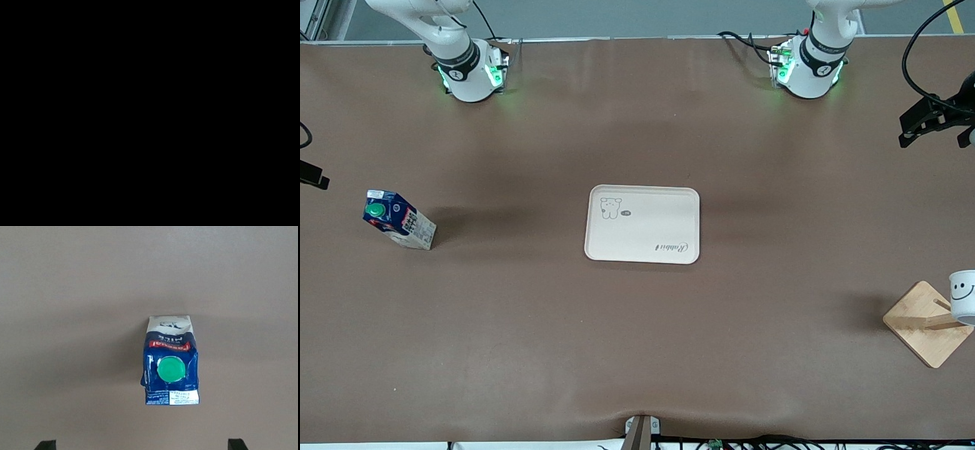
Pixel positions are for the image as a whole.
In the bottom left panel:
the milk seen at (171,371) range from camera (cm): 35.3
depth reading for the spot at pixel (270,227) (cm): 49.7
Euclidean the spot at pixel (2,255)–the milk seen at (171,371) (cm): 38.9
